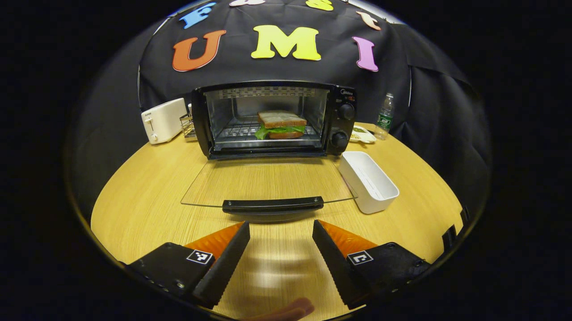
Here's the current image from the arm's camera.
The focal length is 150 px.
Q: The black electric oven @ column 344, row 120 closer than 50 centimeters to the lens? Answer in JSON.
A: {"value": true}
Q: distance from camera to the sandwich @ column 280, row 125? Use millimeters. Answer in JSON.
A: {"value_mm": 295}
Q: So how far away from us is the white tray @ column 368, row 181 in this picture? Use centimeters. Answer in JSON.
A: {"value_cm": 25.5}
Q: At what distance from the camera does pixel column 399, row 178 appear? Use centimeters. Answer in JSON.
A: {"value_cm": 27.3}
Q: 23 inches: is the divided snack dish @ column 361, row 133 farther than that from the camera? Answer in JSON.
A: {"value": false}
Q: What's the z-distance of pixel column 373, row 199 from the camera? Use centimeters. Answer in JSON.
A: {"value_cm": 17.2}
